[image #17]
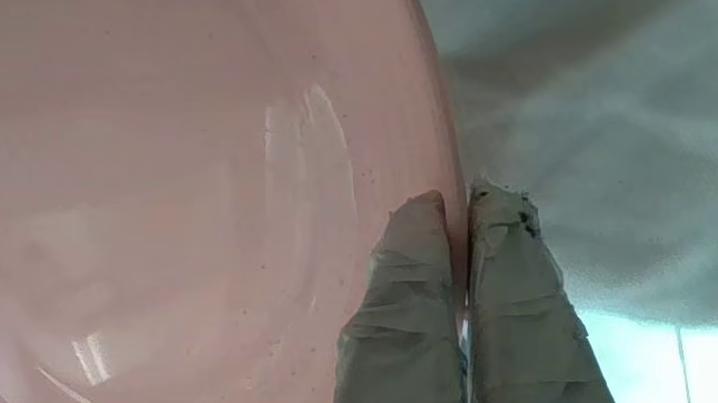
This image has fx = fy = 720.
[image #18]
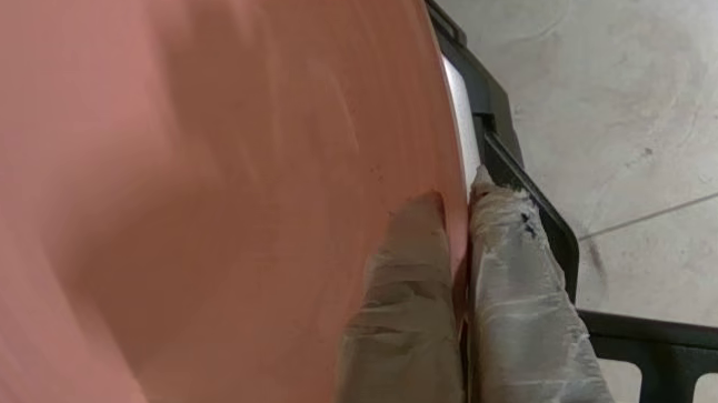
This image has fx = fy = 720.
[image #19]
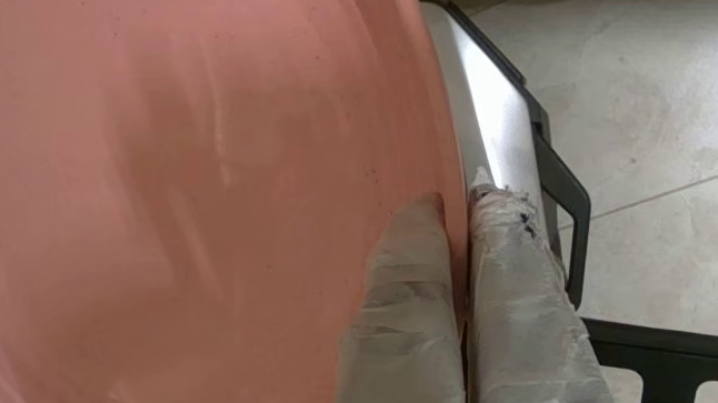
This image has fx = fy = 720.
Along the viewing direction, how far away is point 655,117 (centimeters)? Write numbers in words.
Ninety-two centimetres.
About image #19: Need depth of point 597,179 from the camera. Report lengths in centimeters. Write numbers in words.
Ninety-six centimetres.
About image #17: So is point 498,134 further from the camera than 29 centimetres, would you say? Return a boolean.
False
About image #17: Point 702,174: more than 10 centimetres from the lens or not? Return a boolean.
True
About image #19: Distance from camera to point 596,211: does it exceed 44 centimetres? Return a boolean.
True
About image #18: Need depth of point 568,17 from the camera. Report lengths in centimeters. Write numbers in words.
Sixty-two centimetres.
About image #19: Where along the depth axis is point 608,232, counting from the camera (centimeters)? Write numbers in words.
Ninety-six centimetres.
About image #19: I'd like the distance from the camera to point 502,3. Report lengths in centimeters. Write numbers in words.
Ninety-seven centimetres.
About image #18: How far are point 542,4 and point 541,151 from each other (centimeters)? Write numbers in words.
Thirteen centimetres.
